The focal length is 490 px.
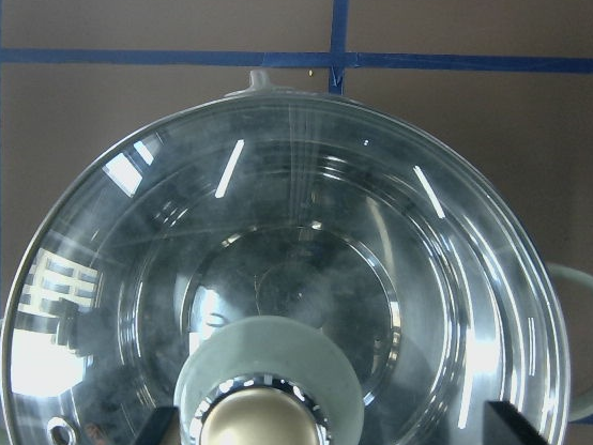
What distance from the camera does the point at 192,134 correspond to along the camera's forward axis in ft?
0.707

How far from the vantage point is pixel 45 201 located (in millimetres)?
349

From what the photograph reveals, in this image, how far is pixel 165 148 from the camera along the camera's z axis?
8.48 inches

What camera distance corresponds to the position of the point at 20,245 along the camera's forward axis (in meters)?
0.351

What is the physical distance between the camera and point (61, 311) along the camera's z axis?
0.221m

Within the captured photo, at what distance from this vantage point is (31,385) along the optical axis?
0.700 feet

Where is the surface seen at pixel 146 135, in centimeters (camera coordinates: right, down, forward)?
(-6.4, -3.7, 21.1)

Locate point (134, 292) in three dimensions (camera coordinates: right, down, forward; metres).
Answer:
(-0.081, 0.035, 0.246)

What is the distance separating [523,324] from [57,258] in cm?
20.3

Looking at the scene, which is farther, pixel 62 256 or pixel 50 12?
pixel 50 12

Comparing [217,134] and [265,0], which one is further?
[265,0]

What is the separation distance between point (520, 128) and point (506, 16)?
0.075 metres

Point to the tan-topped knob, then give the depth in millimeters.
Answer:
(258,439), 151 millimeters

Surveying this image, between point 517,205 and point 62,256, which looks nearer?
point 62,256

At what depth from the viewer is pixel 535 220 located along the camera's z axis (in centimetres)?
33.2

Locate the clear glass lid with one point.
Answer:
(299, 243)

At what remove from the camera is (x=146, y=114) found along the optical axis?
34.3cm

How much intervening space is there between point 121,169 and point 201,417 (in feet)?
0.370

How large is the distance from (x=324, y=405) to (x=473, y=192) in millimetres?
107
